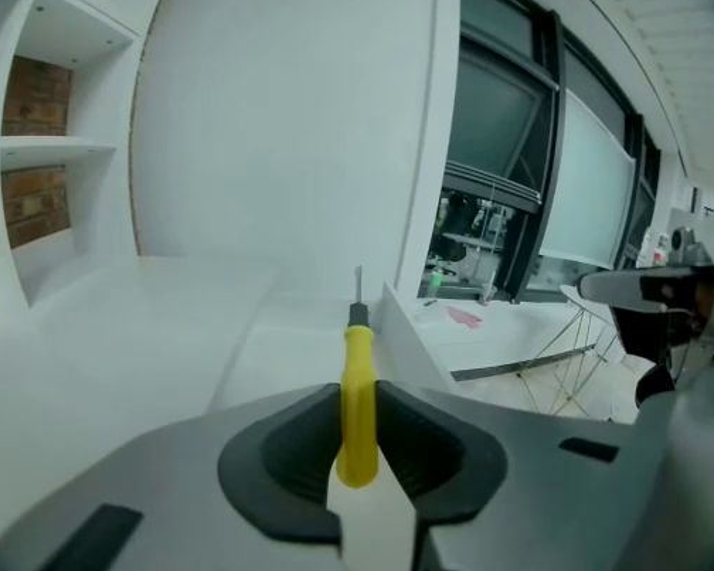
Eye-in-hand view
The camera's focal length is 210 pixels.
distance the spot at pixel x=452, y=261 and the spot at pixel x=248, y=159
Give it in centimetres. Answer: 126.9
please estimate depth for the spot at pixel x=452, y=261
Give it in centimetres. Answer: 134.3
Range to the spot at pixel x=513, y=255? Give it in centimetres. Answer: 124.4
